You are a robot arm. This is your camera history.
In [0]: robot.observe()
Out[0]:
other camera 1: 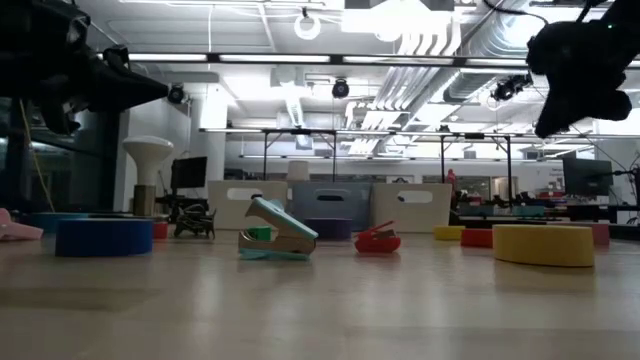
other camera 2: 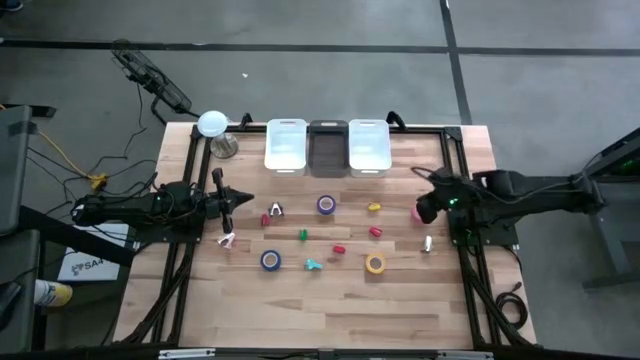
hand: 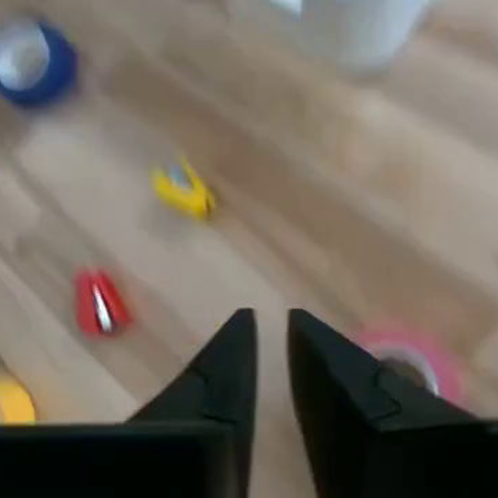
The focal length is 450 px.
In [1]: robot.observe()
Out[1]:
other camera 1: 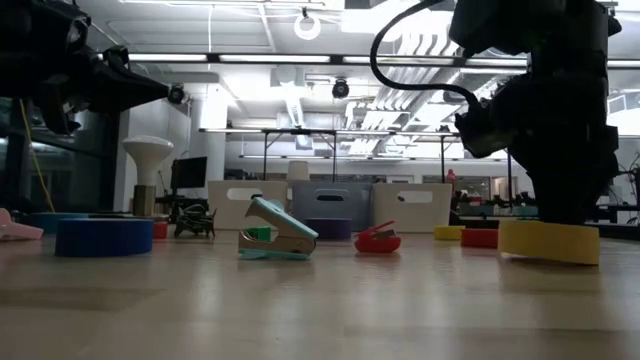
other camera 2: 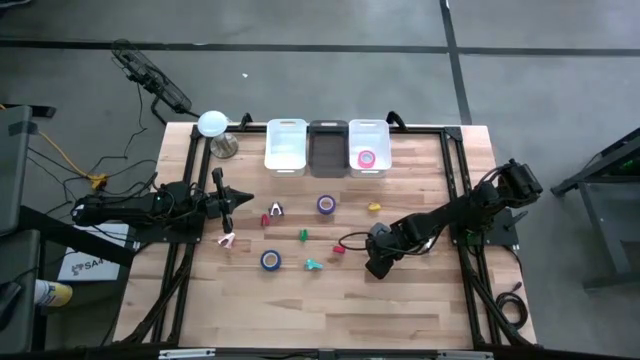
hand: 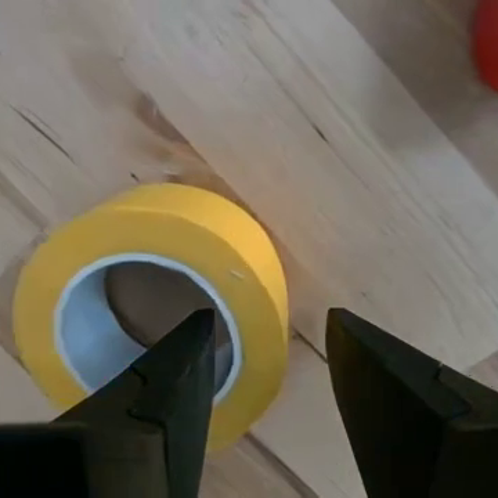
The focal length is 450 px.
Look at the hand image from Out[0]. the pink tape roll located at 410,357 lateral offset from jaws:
7.8 centimeters right.
